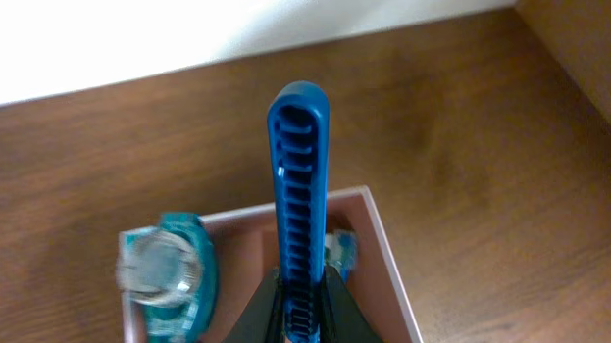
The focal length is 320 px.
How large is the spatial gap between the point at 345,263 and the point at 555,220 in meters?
0.316

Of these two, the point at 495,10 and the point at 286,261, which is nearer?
the point at 286,261

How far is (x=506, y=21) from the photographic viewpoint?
57.1 centimetres

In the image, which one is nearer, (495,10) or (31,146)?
(31,146)

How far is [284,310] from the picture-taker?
0.093 metres

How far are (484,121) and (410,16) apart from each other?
19.8cm

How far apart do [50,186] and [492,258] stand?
48.5 centimetres

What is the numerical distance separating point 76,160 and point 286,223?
341 mm

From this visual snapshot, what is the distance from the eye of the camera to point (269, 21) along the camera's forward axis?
38.4cm

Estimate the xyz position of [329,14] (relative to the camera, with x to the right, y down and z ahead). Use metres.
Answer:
(0.031, -0.207, 0.417)

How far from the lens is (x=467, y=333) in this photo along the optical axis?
334mm

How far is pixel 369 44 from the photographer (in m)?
0.474

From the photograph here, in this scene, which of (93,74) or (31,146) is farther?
(93,74)

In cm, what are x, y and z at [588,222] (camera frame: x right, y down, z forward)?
(38.3, 7.0, 42.5)

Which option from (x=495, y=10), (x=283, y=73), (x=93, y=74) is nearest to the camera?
(x=93, y=74)

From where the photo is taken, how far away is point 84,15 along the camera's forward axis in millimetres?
285

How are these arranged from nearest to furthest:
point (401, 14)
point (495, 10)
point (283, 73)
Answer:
point (283, 73)
point (401, 14)
point (495, 10)

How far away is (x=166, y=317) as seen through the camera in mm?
166

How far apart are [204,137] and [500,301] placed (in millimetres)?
383

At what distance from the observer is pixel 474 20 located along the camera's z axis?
1.813ft

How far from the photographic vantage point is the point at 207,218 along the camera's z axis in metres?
0.237

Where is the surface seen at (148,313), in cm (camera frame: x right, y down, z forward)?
(-8.3, 7.5, 16.7)

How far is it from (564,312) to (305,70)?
431mm
